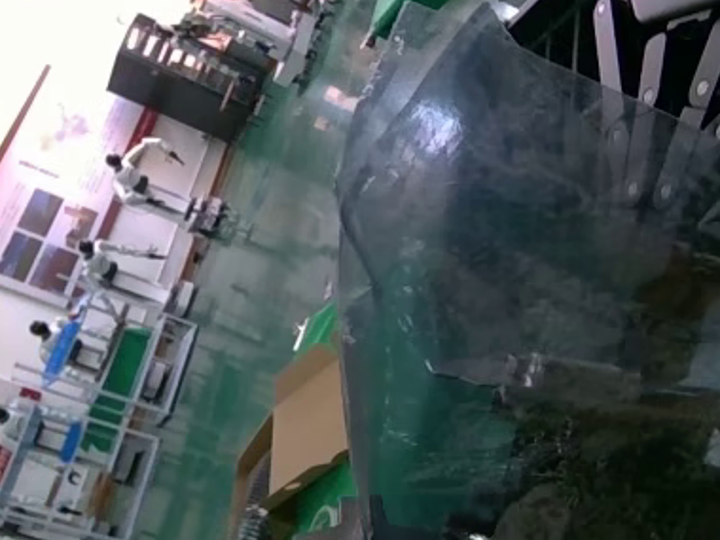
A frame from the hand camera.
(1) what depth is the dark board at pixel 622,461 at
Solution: Roughly 20.6 cm.
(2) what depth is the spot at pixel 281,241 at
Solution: Roughly 499.2 cm.
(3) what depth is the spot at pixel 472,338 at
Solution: Roughly 19.3 cm.
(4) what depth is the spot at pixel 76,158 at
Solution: Roughly 776.5 cm.
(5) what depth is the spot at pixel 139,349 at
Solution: Roughly 631.8 cm.
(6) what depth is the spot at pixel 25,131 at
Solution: Roughly 772.8 cm.
